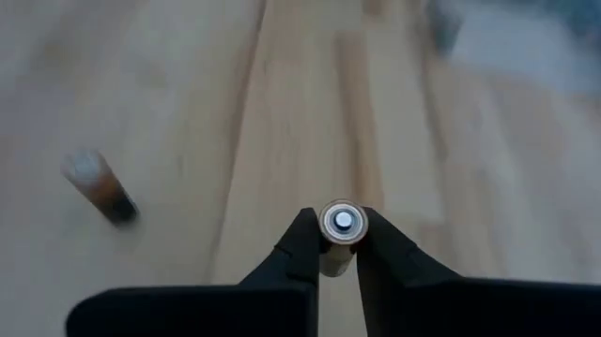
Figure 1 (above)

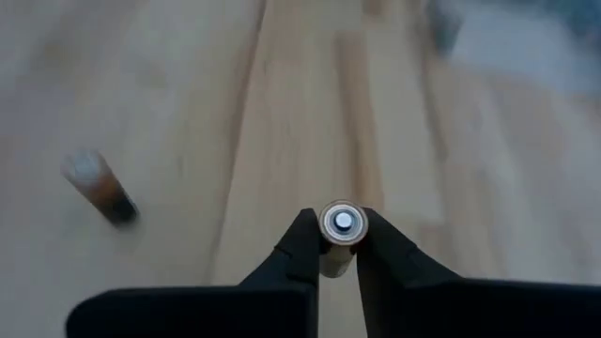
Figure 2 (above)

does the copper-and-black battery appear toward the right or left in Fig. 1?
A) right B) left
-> B)
